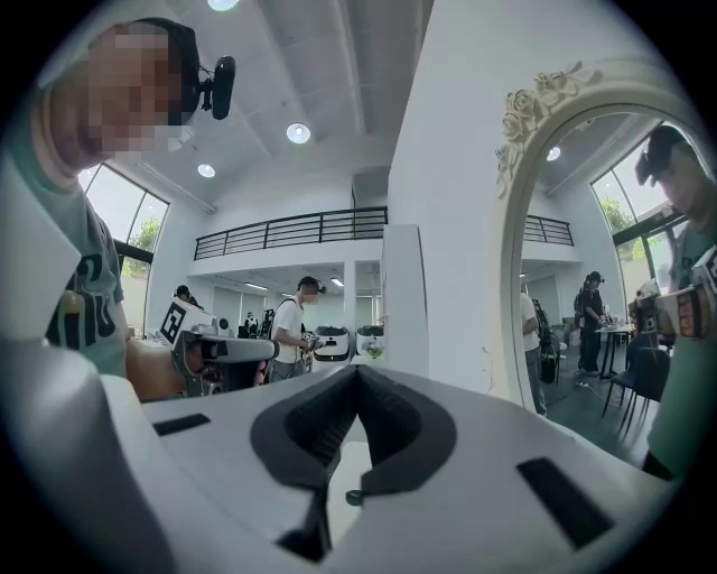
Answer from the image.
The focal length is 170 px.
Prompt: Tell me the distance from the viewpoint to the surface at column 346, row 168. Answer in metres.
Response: That's 3.688 m.

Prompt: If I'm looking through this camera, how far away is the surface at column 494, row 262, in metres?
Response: Its depth is about 0.326 m.

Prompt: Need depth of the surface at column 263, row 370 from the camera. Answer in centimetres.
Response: Around 21.7 cm.

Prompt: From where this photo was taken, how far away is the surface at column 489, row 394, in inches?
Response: About 12.7 in from the camera.

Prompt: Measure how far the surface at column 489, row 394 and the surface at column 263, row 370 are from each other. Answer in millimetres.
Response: It's about 505 mm.

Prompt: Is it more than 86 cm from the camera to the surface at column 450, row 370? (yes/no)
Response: no

